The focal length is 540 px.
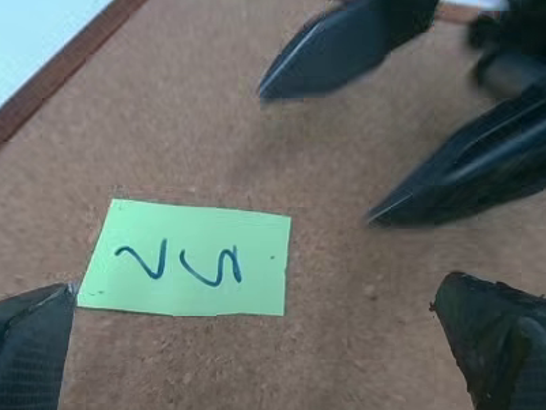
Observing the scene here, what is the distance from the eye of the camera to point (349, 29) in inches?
7.91

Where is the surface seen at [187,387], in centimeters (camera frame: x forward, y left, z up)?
(17.1, 2.8, -6.0)

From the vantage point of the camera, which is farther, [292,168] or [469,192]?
[292,168]

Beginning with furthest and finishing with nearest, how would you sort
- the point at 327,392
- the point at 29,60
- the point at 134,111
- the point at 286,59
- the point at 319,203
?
the point at 29,60, the point at 134,111, the point at 319,203, the point at 286,59, the point at 327,392

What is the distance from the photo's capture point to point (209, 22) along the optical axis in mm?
321

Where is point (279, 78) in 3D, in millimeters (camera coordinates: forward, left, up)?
(199, -2, 45)

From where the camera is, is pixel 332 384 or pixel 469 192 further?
pixel 332 384

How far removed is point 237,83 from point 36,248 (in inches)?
5.23

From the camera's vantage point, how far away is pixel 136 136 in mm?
251

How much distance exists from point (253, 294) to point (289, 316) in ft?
0.050

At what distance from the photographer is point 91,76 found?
0.281 metres

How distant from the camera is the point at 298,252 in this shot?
0.211 meters

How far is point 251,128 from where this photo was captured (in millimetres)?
258

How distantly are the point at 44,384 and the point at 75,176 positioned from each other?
0.163m

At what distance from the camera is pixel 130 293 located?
0.634 ft

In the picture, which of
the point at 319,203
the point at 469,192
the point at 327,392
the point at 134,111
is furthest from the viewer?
the point at 134,111

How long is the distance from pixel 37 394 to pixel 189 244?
0.133m

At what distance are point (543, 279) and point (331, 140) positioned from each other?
10.4cm

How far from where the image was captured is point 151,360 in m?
0.177

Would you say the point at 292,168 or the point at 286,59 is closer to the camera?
the point at 286,59

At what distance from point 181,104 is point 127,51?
59mm

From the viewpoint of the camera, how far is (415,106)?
27.4 cm

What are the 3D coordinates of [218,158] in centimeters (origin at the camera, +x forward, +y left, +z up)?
(24.4, 2.5, 2.1)
